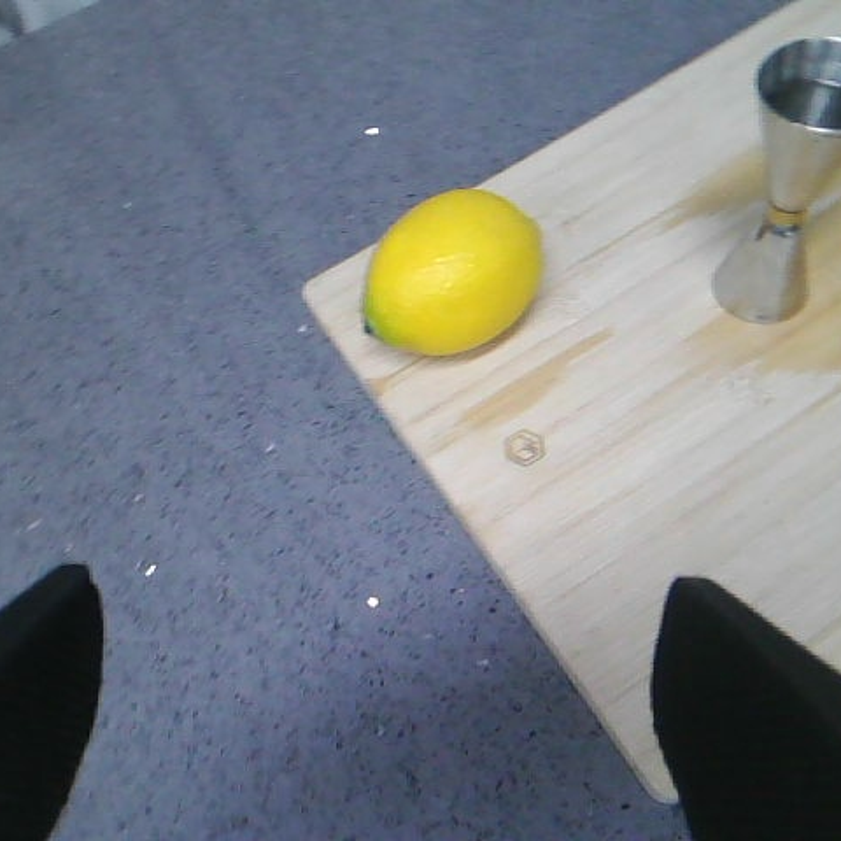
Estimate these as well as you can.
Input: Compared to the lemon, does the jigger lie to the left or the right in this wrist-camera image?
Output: right
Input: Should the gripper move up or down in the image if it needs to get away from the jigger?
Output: down
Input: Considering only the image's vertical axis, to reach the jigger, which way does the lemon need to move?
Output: up
